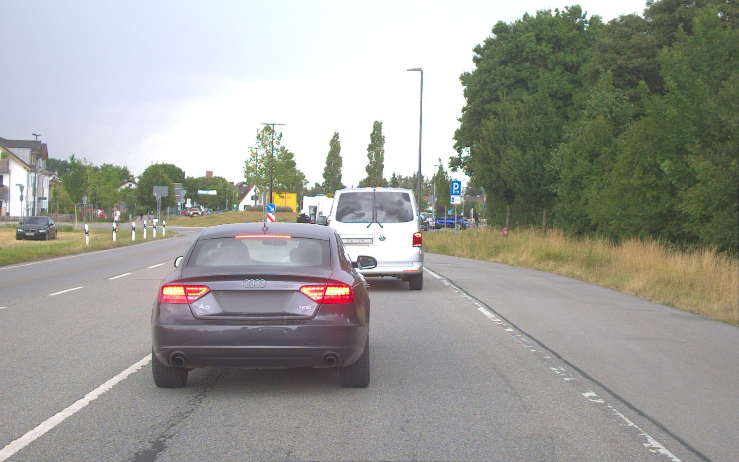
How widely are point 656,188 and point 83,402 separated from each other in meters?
31.3

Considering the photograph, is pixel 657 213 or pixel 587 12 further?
pixel 587 12

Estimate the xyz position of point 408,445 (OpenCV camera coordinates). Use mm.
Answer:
(269, 1423, 8620)

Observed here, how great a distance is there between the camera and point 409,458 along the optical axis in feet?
26.7

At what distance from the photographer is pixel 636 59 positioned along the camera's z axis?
191 feet

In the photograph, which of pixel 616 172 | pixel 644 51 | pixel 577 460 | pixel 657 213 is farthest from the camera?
pixel 644 51

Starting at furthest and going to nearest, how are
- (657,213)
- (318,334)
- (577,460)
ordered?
(657,213), (318,334), (577,460)

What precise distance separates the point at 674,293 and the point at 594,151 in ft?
83.6

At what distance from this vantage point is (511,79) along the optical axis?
3065 inches

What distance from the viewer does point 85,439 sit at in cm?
885

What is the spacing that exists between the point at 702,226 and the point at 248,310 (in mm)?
28766

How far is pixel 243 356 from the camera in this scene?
1018 centimetres

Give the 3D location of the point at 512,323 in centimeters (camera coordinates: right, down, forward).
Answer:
(200, 132, 1806)

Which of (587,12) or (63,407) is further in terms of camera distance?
(587,12)

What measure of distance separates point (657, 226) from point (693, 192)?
2.16 meters

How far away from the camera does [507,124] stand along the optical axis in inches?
2582

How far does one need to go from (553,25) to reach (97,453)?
73856 mm

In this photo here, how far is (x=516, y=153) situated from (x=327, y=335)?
182 feet

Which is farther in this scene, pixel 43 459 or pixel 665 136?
pixel 665 136

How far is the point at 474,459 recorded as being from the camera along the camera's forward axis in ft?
26.4

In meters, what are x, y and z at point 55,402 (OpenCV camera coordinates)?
(-2.47, 1.39, 10.47)

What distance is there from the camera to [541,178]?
59.4 m

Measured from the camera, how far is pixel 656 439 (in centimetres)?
888
